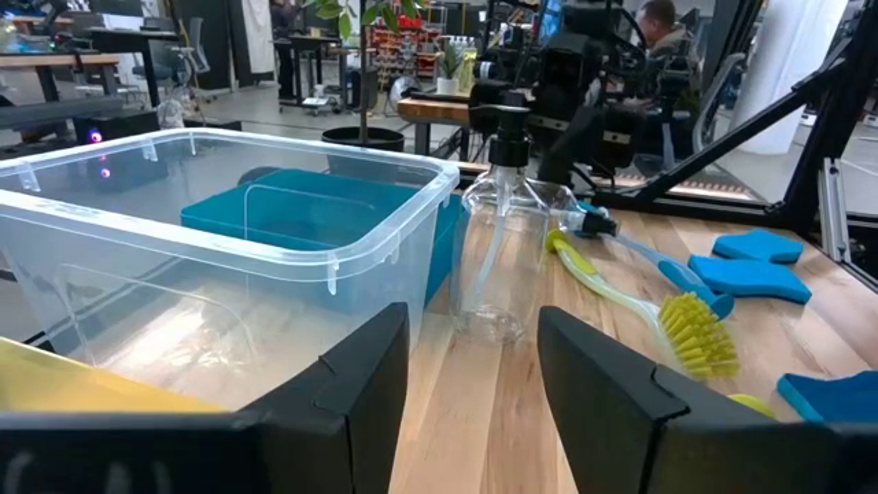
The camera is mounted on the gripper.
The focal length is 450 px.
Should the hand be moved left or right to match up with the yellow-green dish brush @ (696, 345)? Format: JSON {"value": "right"}
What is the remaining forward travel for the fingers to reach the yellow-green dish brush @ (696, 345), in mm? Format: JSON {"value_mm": 202}
